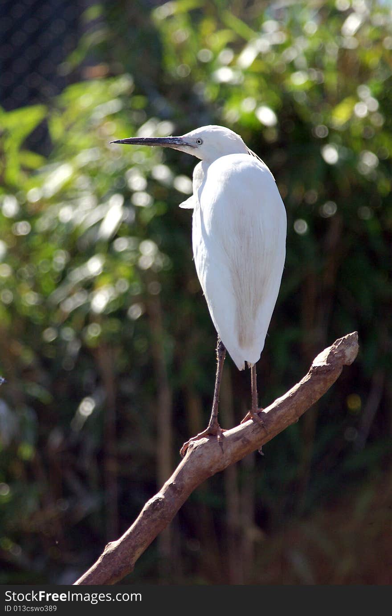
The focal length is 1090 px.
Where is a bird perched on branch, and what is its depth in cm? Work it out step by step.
Position in the image: (233, 246)
Edges: (221, 128), (253, 419)
Apparent size = sqrt((253 - 221)^2 + (419 - 128)^2) = 293 px
Real size ≈ 37.0 cm
Distance from the camera = focal length * real size / apparent size = 1090 * 37.0 / 293 = 137.6 cm
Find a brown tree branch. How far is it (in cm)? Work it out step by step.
Position in the image: (215, 462)
Edges: (75, 582), (356, 339)
Apparent size = sqrt((356 - 75)^2 + (582 - 339)^2) = 371 px
Real size ≈ 43.6 cm
Distance from the camera = focal length * real size / apparent size = 1090 * 43.6 / 371 = 128.1 cm
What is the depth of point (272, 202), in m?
1.361
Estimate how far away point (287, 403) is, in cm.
128.5
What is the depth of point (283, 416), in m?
1.280
